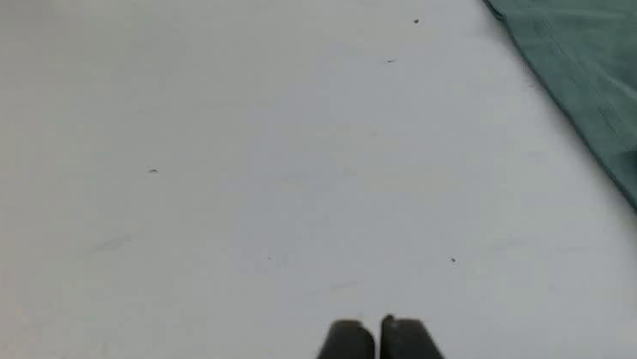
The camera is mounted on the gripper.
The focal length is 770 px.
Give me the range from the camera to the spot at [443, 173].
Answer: 34.0 centimetres
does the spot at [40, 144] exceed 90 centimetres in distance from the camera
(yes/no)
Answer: no
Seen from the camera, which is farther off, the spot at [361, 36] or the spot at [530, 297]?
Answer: the spot at [361, 36]
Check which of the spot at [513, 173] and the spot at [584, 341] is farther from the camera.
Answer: the spot at [513, 173]
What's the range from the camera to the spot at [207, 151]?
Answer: 36.7 centimetres
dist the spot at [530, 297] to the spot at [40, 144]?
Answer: 24.4 centimetres
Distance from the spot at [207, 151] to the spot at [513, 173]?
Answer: 14.2 centimetres
